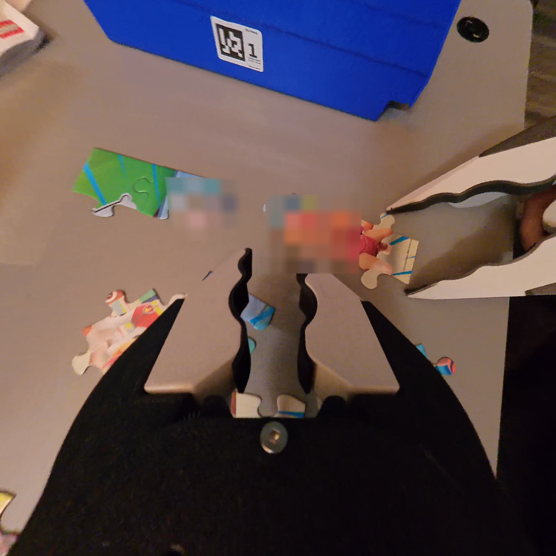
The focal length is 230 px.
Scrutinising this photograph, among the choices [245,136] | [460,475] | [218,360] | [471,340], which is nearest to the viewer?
[460,475]

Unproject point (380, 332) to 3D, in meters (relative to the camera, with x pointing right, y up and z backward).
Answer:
(0.035, -0.019, -0.081)

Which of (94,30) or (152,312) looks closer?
(152,312)

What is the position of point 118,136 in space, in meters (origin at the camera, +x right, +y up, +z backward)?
(-0.139, 0.124, -0.204)

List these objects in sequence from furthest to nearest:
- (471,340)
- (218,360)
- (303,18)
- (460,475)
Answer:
(471,340) → (303,18) → (218,360) → (460,475)

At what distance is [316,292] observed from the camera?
100 mm

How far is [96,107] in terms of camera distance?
208 mm

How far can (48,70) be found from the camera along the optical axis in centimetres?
21.2

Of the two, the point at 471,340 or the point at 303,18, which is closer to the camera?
the point at 303,18

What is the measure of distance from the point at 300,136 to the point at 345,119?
4.7 cm

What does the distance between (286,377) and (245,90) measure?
25.8 cm

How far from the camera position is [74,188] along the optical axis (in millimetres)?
192

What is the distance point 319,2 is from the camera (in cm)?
14.7

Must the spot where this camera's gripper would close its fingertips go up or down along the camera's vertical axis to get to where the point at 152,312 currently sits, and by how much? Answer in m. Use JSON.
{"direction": "down", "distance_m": 0.040}

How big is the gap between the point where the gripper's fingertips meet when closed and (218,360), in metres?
0.093

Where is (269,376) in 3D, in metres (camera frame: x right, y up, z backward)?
(-0.007, -0.073, -0.172)

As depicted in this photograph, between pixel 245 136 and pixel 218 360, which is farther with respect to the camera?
pixel 245 136

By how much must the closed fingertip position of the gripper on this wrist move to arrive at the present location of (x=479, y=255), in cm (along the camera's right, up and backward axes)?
(17.2, 0.5, -4.6)

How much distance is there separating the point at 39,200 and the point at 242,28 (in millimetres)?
209

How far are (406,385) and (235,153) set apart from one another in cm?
21.2

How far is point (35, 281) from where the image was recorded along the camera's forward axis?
17.6 cm

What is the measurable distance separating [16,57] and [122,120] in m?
0.114

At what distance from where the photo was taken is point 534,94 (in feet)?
3.710

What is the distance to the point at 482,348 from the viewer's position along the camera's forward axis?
7.22 inches

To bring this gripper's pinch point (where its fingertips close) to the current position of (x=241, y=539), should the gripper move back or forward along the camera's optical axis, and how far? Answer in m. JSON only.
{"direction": "back", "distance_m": 0.115}

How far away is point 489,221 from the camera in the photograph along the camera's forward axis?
20.6cm

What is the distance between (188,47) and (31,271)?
0.225 metres
